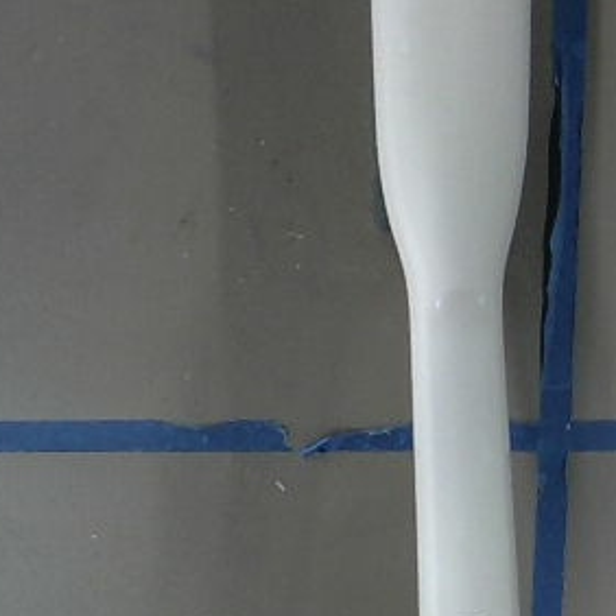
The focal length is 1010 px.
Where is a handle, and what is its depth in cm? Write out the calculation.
Pixel: (468, 586)
Endpoints: (418, 542), (514, 539)
Size in pixels = √((514 - 418)² + (542 - 539)²) = 96 px
Real size ≈ 2.3 cm
Distance = focal length · real size / size in pixels = 1010 · 2.3 / 96 = 24.2 cm
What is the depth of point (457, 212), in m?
0.248
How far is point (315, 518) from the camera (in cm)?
31.9
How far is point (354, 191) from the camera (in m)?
0.303
